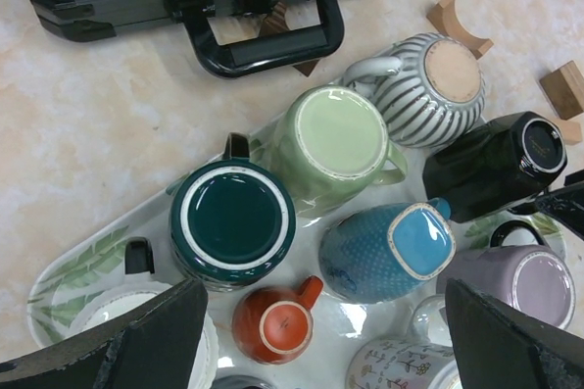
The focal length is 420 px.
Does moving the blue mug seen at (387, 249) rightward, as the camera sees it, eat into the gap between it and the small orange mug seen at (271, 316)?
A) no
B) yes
A)
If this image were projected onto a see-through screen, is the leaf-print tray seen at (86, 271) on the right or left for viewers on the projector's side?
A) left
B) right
A)
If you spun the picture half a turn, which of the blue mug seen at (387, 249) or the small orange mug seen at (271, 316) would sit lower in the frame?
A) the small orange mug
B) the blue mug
B)
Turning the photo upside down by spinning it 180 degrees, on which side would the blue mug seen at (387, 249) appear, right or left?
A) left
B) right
A)
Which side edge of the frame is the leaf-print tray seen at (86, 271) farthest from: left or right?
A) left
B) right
B)
